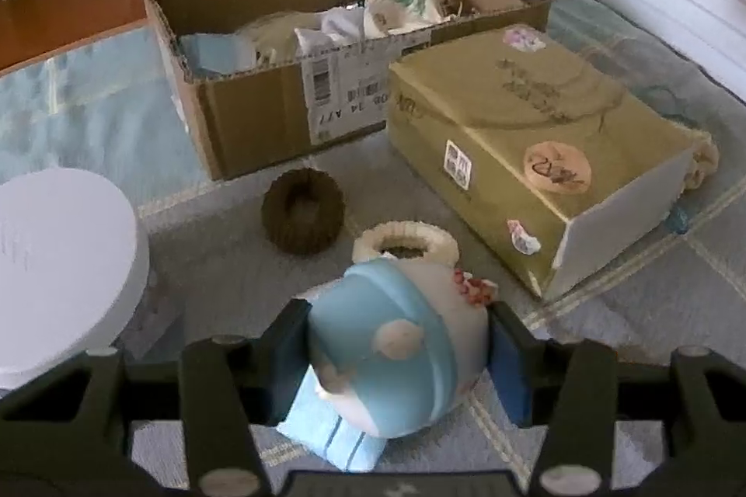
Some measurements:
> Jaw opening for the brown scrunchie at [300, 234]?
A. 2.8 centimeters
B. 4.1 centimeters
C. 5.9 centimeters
B. 4.1 centimeters
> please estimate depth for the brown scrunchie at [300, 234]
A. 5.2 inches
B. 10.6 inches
B. 10.6 inches
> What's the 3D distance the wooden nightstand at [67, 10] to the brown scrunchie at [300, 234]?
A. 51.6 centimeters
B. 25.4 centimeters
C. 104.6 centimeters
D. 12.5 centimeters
A. 51.6 centimeters
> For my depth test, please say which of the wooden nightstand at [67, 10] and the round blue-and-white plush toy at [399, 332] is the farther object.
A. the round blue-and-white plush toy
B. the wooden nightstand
B. the wooden nightstand
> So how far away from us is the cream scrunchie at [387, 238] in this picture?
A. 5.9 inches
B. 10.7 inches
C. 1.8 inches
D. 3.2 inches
B. 10.7 inches
